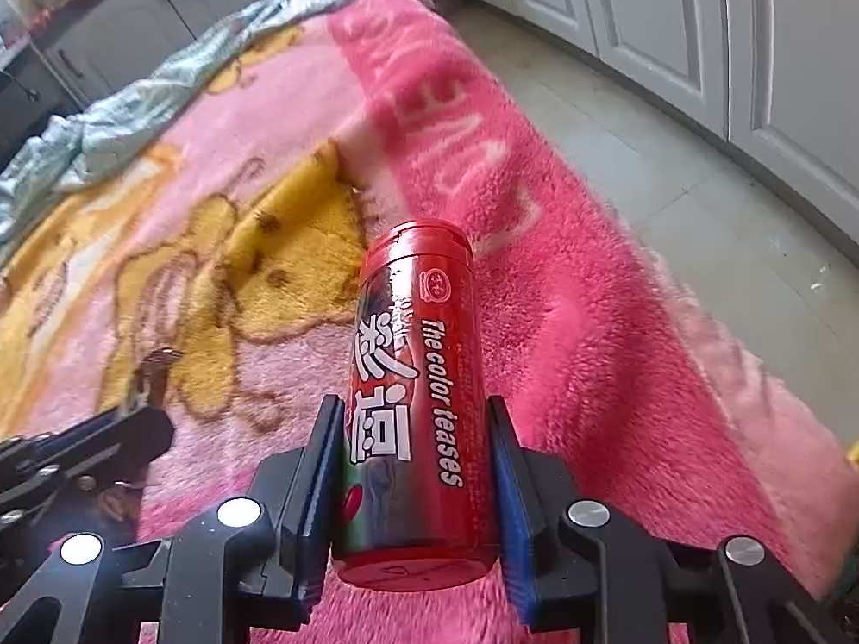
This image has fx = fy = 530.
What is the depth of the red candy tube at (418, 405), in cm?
10.8
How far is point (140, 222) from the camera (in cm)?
39.6
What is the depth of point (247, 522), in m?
0.075
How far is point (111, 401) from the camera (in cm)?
27.8
